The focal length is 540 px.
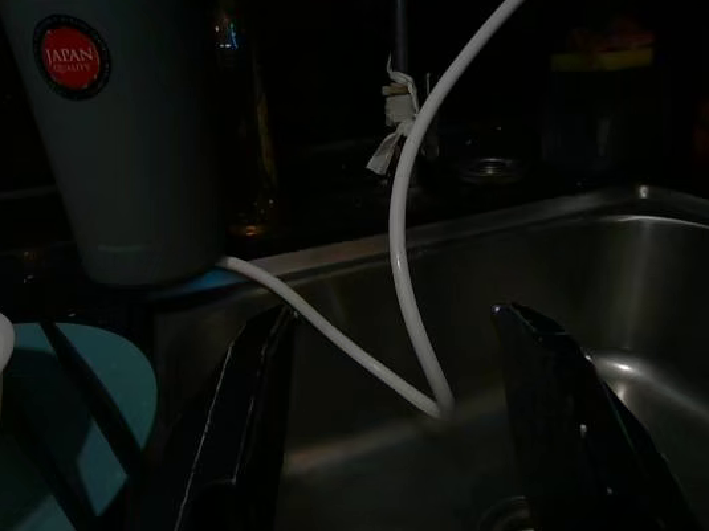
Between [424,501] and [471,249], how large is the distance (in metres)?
0.232

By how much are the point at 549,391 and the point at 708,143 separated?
24.12 inches

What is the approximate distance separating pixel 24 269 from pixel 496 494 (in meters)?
0.448

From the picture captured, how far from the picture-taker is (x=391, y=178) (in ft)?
1.812

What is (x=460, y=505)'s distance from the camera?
1.563 ft

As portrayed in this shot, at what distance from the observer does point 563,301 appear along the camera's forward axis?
1.850 ft

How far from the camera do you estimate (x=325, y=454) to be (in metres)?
0.505

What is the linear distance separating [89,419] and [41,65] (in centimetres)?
22.2

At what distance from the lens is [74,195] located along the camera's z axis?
368 millimetres

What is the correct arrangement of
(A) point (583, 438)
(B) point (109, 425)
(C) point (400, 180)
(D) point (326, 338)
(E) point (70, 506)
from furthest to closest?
(D) point (326, 338), (C) point (400, 180), (B) point (109, 425), (E) point (70, 506), (A) point (583, 438)

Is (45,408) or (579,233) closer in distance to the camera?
(45,408)

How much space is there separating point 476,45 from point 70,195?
1.016ft

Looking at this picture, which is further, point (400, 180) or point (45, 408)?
point (400, 180)

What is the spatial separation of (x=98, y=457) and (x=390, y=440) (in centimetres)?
35.3

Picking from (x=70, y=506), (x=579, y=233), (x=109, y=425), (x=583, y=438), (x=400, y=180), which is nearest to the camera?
(x=583, y=438)

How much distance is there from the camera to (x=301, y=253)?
47.5cm

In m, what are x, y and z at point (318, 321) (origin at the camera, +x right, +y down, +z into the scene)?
(-0.031, 0.047, 0.460)

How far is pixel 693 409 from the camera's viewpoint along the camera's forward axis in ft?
1.759

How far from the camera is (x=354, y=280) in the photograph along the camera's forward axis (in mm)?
480

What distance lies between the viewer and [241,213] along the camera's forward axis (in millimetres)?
467

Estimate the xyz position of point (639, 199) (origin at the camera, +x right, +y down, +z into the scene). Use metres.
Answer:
(0.309, -0.072, 0.580)

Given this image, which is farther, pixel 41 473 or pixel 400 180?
pixel 400 180

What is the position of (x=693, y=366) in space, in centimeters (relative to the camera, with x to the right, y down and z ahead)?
(34.5, 10.3, 54.5)
